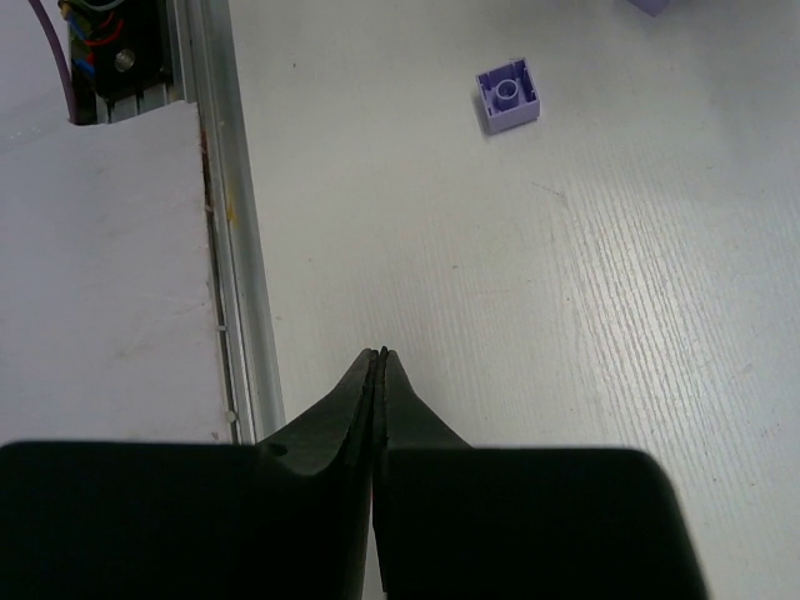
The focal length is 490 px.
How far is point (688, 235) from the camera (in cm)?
28.0
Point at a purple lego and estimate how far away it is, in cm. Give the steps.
Position in the image: (509, 94)
Edge pixels: (497, 68), (517, 124)
Size in pixels = sqrt((517 - 497)**2 + (124 - 68)**2) = 59 px
Actual size ~ 3.6 cm
Distance from the camera = focal length * actual size / size in pixels = 490 * 3.6 / 59 = 29.9 cm
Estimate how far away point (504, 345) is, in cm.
29.9
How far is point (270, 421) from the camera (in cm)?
33.7
